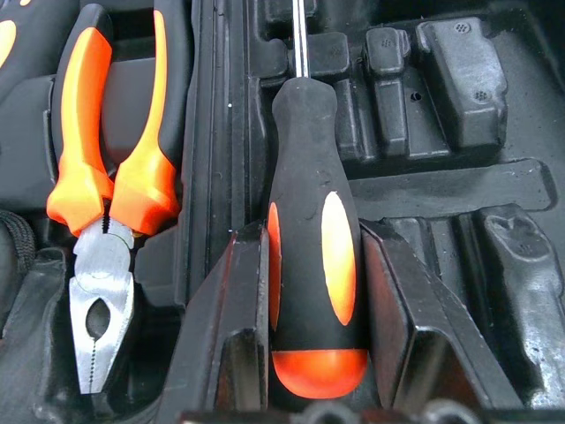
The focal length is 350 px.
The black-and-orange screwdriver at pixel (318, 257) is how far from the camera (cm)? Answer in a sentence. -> In camera coordinates, the black-and-orange screwdriver at pixel (318, 257) has a depth of 7.4 cm.
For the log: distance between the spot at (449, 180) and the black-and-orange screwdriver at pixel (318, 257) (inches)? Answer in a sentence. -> The distance from the spot at (449, 180) to the black-and-orange screwdriver at pixel (318, 257) is 2.7 in.
